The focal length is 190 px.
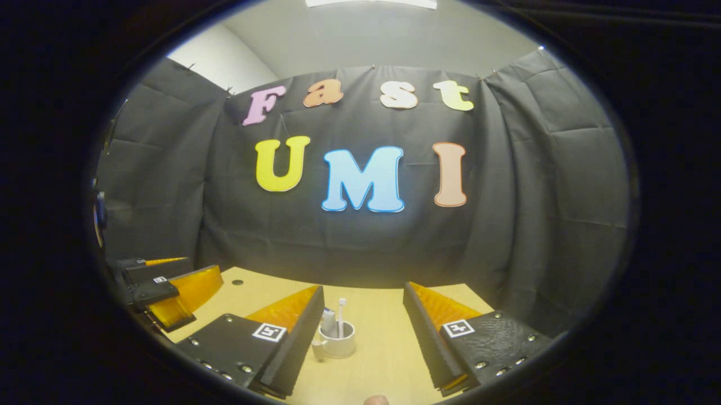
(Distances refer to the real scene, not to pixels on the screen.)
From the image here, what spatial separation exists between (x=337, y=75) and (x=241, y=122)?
2.387ft

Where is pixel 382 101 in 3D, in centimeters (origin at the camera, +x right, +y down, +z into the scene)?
(11.4, -64.7, 81.5)

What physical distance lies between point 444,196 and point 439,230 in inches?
6.73

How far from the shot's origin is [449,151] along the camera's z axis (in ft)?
2.47

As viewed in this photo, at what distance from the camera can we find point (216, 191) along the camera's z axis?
875 millimetres

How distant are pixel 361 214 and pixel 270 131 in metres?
0.76

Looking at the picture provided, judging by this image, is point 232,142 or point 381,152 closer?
point 381,152

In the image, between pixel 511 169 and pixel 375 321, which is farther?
pixel 511 169

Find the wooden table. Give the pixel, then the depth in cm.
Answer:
(383,343), 35.5 cm

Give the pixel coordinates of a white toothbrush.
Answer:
[341,327]

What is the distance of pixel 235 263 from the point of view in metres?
0.84

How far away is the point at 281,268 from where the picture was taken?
2.673 feet

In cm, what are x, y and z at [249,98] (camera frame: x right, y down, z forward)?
(-82.6, -91.4, 90.5)

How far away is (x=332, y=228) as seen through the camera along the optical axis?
80.3 cm

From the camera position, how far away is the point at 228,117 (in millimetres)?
909

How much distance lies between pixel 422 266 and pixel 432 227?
0.680 ft

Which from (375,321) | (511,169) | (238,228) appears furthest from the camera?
(238,228)

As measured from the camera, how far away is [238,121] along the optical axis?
0.90 m

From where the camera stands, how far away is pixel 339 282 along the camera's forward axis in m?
0.78
